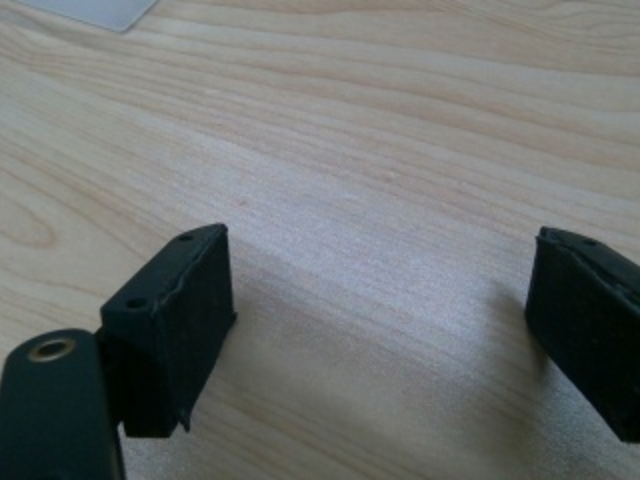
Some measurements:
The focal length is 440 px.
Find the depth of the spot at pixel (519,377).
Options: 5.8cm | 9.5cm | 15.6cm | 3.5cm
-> 9.5cm
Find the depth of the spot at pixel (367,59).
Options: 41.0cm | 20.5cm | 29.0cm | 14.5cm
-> 14.5cm
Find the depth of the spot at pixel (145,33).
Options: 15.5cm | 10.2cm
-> 15.5cm
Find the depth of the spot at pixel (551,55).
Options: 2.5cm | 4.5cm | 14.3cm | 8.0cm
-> 14.3cm
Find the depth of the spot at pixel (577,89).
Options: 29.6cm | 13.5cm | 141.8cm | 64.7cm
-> 13.5cm
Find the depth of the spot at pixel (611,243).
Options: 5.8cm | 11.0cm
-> 11.0cm
